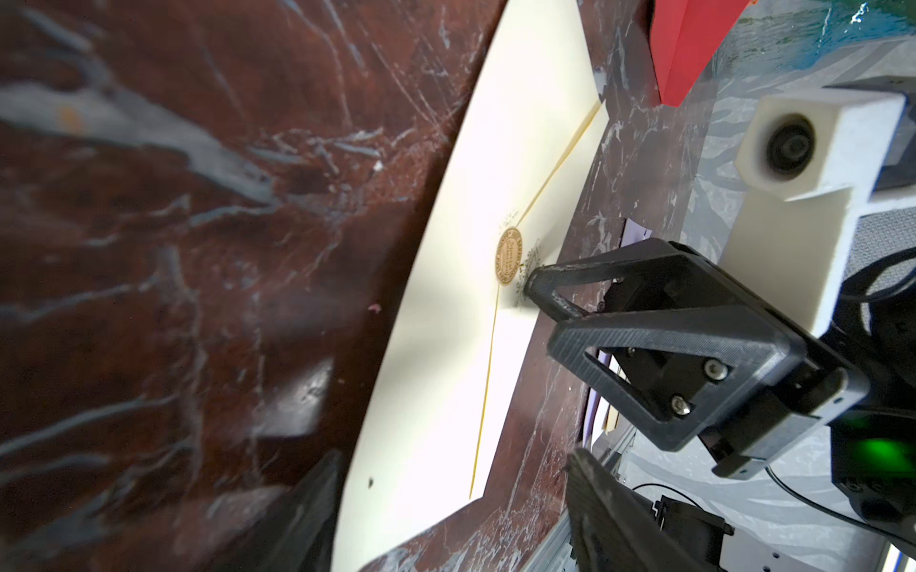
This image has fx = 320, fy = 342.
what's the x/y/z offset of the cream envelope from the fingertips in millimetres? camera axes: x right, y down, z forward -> (35, -118, 46)
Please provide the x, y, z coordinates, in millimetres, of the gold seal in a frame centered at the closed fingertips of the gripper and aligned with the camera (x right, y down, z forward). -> (25, -69, 51)
